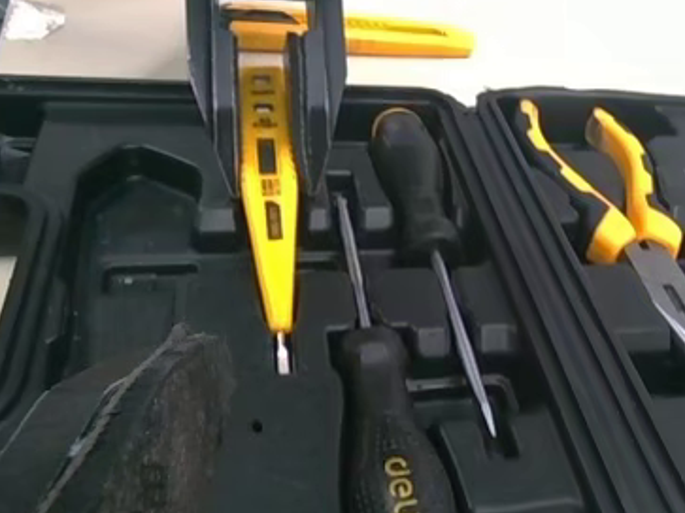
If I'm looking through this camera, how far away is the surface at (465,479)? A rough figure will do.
The camera is 7 in from the surface at (465,479).
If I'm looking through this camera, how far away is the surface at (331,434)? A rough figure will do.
The camera is 7 in from the surface at (331,434).
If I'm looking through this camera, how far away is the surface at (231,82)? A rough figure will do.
The camera is 9 in from the surface at (231,82).
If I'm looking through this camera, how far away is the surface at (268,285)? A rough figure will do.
The camera is 9 in from the surface at (268,285).
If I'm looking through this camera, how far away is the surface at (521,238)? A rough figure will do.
The camera is 9 in from the surface at (521,238).
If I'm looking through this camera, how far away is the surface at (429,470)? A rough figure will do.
The camera is 7 in from the surface at (429,470).
